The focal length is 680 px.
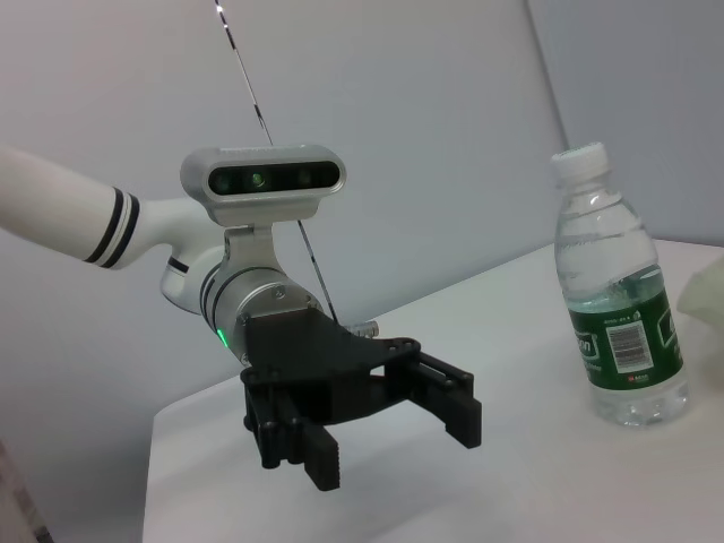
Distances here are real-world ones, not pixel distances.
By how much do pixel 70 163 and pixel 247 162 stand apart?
18.26 inches

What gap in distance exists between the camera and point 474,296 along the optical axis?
0.804 meters

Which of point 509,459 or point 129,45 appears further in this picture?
point 129,45

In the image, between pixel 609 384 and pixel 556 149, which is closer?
pixel 609 384

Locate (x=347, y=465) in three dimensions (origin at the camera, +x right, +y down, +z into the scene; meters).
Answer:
(-0.016, 0.144, 0.516)

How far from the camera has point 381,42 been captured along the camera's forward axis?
80.7 cm

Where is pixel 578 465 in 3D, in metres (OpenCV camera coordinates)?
(0.127, 0.116, 0.418)

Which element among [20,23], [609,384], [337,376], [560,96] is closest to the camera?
[337,376]

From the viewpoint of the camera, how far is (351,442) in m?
0.550

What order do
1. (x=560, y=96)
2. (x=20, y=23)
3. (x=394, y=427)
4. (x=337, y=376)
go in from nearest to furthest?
(x=337, y=376), (x=394, y=427), (x=20, y=23), (x=560, y=96)

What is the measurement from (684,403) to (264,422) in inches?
11.16

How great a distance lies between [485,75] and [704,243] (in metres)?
0.321

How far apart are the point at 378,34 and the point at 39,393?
55.5cm

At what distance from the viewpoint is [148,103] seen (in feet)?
2.462

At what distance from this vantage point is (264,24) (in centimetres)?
77.2

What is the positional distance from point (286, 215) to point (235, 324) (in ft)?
0.219

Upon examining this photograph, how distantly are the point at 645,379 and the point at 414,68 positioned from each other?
520 mm

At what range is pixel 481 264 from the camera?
898mm

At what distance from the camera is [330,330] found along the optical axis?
35.5 cm

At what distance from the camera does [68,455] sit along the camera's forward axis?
777mm

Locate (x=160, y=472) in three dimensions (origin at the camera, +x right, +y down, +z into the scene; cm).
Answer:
(-18.8, 17.9, 62.1)

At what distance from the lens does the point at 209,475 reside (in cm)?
57.8

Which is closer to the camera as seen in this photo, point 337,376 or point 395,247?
point 337,376
